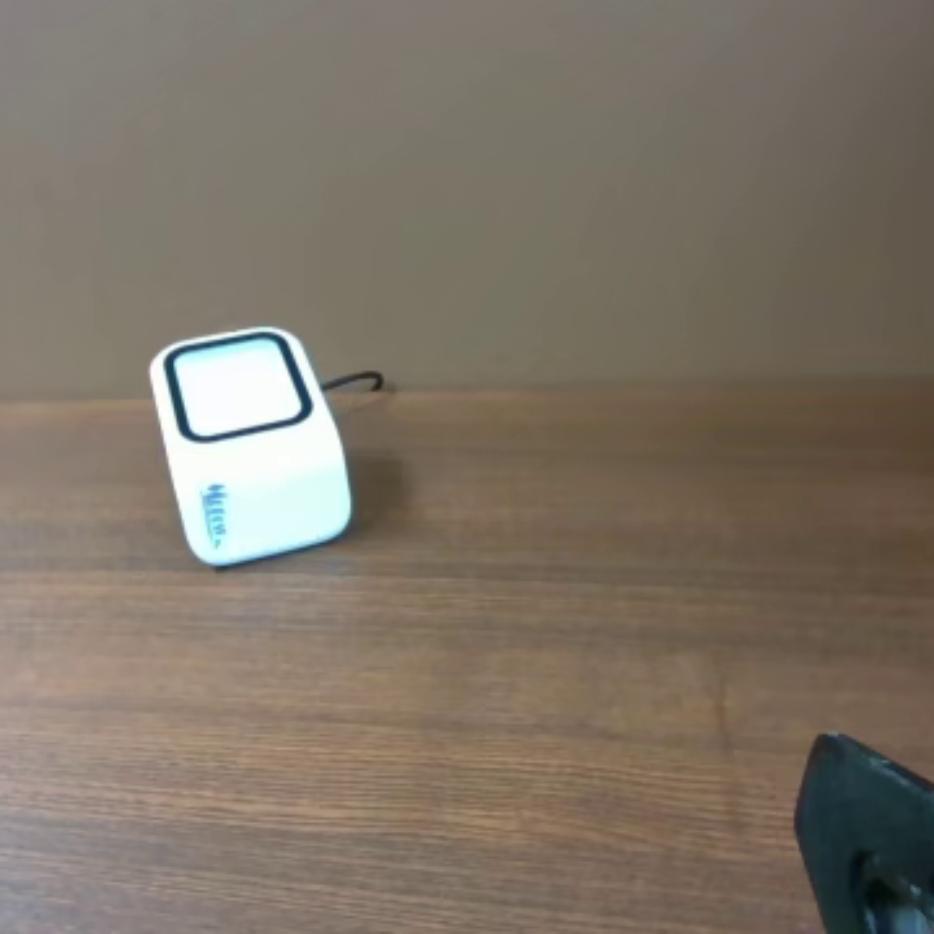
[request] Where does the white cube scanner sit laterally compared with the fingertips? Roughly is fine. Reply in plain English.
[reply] Best guess: 73 mm left.
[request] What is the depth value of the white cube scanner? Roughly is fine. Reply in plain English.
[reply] Maybe 429 mm.
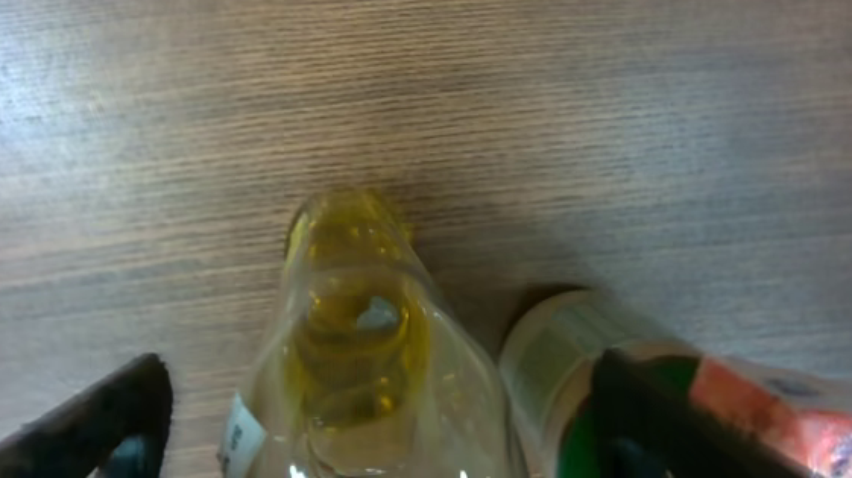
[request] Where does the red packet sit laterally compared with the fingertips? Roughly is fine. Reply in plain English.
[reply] Best guess: 81 mm right.
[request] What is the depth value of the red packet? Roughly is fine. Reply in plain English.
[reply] Maybe 95 mm.
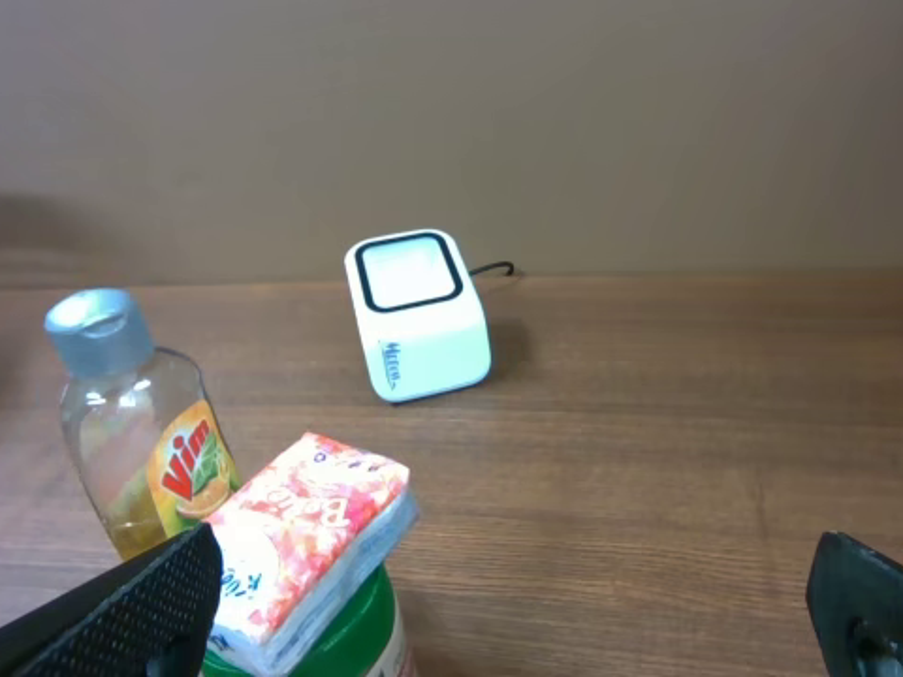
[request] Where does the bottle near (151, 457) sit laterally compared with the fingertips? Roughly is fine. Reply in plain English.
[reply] Best guess: 146 mm left.
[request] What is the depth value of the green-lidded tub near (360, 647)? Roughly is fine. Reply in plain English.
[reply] Maybe 192 mm.
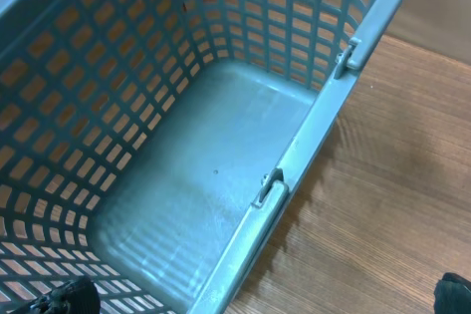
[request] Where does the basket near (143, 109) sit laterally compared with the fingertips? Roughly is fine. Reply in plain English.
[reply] Best guess: 173 mm left.
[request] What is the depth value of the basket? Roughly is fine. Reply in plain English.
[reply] Maybe 448 mm.
